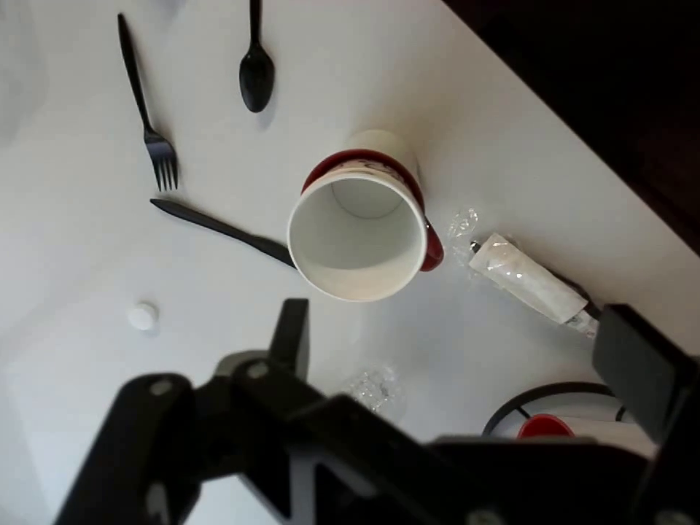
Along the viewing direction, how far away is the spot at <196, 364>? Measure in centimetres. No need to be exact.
59 cm
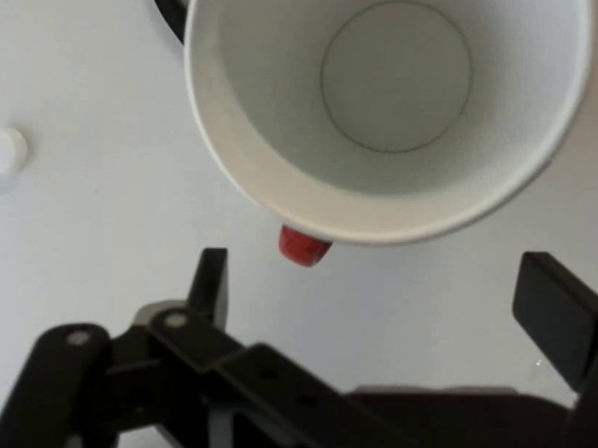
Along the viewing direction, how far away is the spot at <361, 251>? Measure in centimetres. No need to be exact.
28 cm
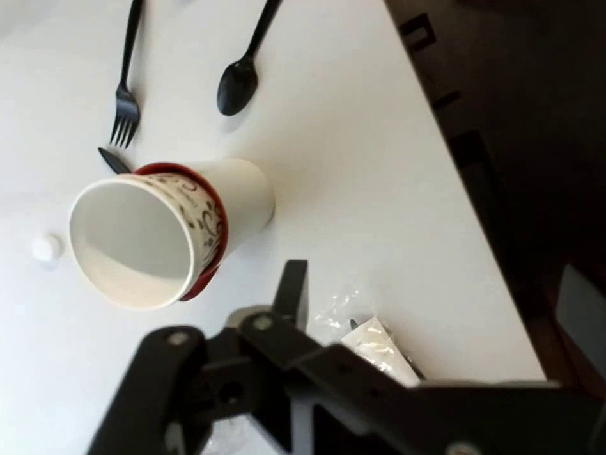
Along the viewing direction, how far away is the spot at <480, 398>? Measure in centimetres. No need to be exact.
9 cm
